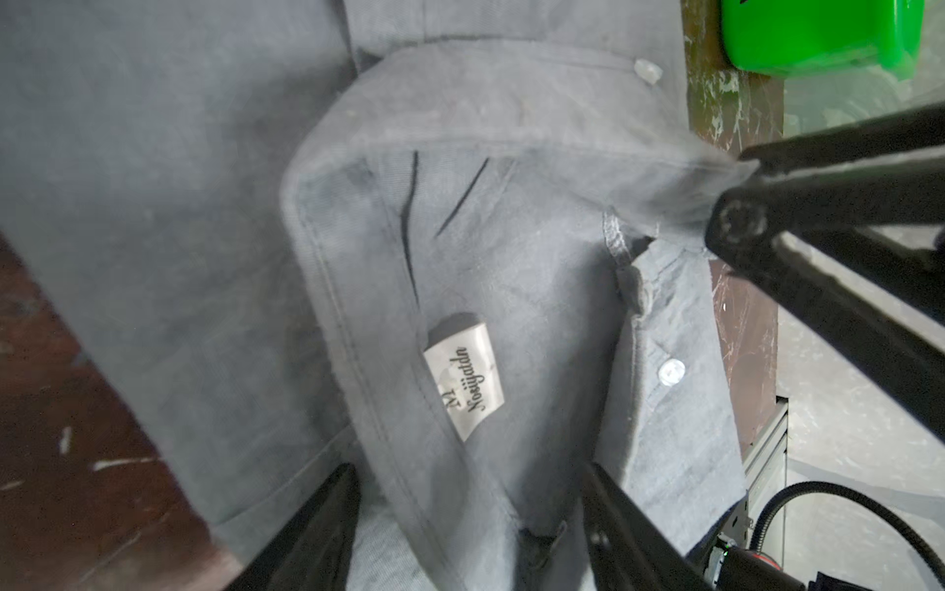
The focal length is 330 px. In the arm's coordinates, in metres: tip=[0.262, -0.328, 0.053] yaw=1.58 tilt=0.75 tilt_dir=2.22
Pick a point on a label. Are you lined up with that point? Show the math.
Label: pixel (462, 377)
Spot straight below the gripper: (461, 480)
Offset right in the image ≈ 0.006 m
Offset up in the image ≈ 0.026 m
Image right, in the arm's axes = (cos(yaw), sin(yaw)) = (cos(1.58), sin(1.58)) = (-0.009, 1.000)
Image up, in the arm's axes = (-sin(yaw), cos(yaw)) = (-1.000, -0.009)
Move = offset right × image right + offset up × image up = 0.006 × (-0.009, 1.000) + 0.026 × (-1.000, -0.009) = (-0.026, 0.006) m
New position = tip + move = (0.262, -0.328) + (-0.026, 0.006) = (0.236, -0.322) m
Distance to move = √((-0.026)² + 0.006²) = 0.027 m
Lined up (within 0.02 m)? 0.027 ≥ 0.02, so no
